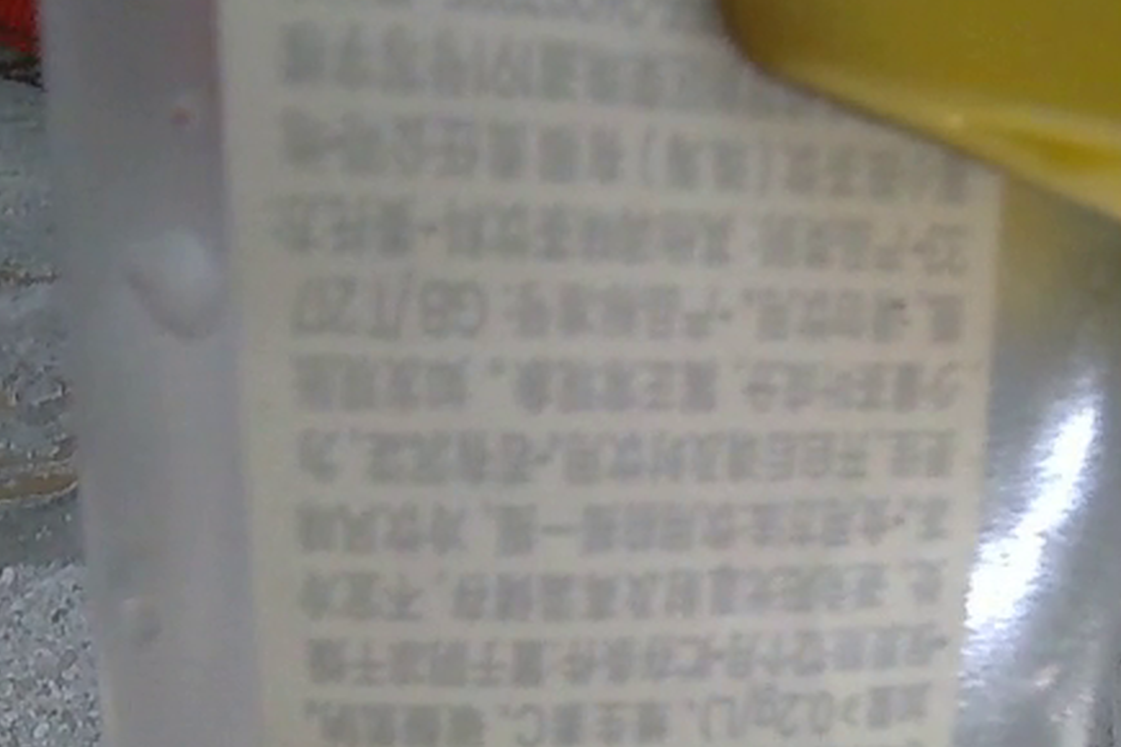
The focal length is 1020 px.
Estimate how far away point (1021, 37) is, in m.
0.039
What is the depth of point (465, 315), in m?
0.046
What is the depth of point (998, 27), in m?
0.039
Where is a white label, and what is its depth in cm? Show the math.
Position in the image: (619, 323)
Opposite edges: (253, 515), (975, 515)
Size in pixels = 975 - 253 = 722 px
Actual size ~ 3.6 cm
Distance = focal length * actual size / size in pixels = 1020 * 3.6 / 722 = 5.1 cm
